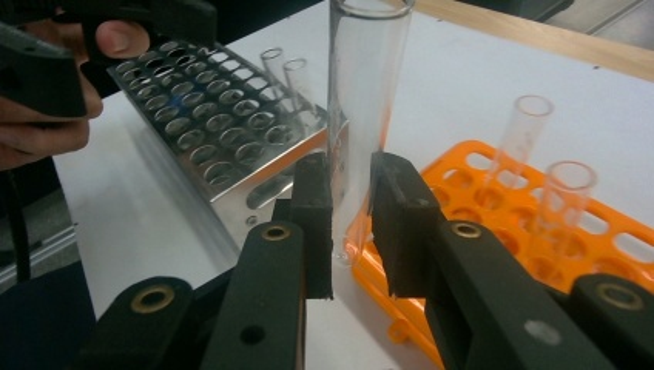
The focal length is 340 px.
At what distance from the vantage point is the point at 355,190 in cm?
8.8

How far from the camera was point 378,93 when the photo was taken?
0.227ft

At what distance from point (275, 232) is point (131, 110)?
41.8 cm

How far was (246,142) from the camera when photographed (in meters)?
0.224

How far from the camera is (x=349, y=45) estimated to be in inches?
2.49

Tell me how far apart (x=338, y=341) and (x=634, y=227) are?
0.172m

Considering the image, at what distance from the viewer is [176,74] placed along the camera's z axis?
0.302 metres

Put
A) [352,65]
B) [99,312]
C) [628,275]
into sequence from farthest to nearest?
[99,312] → [628,275] → [352,65]

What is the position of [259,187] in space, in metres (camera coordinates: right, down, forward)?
(-0.045, 0.002, 0.226)

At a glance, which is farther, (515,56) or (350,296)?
(515,56)

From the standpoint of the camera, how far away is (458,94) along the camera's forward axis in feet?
1.129

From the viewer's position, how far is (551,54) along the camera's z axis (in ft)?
1.208

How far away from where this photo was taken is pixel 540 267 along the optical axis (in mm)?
167

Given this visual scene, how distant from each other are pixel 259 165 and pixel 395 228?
143mm

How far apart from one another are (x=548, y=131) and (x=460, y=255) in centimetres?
28.9

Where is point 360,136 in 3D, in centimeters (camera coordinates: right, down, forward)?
(0.8, -1.1, 7.6)

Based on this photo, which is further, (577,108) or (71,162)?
(71,162)

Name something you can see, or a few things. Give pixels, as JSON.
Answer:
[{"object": "clear test tube", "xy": [363, 93]}]
